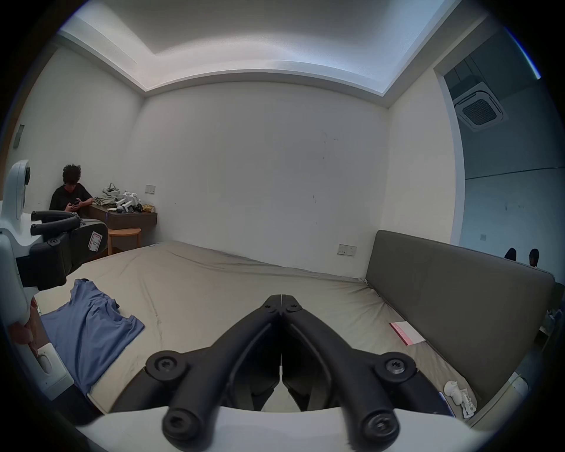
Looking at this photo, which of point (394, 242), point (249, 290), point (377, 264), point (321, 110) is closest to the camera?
point (249, 290)

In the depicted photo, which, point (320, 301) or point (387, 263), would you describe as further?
point (387, 263)

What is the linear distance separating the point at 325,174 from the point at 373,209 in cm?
56.0

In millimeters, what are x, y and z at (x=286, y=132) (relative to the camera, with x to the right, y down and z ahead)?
(32, -874, 1404)

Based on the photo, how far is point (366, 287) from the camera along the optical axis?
125.3 centimetres

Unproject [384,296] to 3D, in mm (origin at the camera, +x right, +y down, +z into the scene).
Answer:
(766, 530, 1039)

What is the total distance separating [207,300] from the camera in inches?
28.86

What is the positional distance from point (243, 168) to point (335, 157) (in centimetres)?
84.9

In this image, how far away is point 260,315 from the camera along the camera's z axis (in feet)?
0.28

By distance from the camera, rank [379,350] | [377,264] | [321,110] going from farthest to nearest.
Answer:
[321,110] > [377,264] > [379,350]

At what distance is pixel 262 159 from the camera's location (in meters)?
1.43

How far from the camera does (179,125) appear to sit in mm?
1437

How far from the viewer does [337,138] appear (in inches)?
54.51

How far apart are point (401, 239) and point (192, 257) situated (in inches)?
63.14

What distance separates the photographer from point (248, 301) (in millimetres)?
822

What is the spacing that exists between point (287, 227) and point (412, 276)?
1059 mm

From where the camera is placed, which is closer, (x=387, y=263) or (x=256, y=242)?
(x=387, y=263)

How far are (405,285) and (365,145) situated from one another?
1279 millimetres

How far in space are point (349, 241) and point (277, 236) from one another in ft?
2.17

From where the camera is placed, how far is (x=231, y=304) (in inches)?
29.69

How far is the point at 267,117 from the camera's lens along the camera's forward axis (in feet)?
4.59

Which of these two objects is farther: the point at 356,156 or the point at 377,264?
the point at 356,156

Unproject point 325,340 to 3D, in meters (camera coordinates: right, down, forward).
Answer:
(0.019, 0.050, 0.061)
